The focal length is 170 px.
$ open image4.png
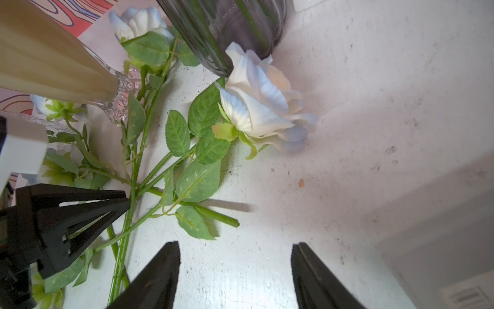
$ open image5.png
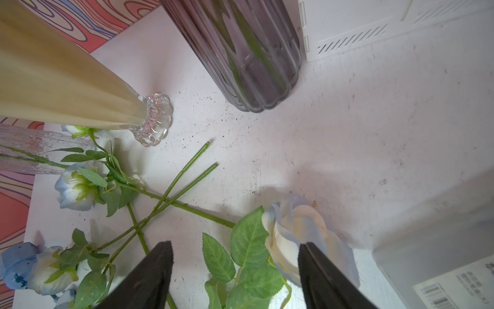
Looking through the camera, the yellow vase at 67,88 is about 183 mm away.
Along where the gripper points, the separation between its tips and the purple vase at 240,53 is 110 mm.
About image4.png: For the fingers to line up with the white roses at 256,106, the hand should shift 11 mm to the right.
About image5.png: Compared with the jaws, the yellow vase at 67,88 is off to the left.
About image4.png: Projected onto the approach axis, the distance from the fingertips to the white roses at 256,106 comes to 55 mm.
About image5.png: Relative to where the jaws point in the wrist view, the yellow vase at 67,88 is 64 mm up.
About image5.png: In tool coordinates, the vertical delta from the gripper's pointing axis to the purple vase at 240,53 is 93 mm up.
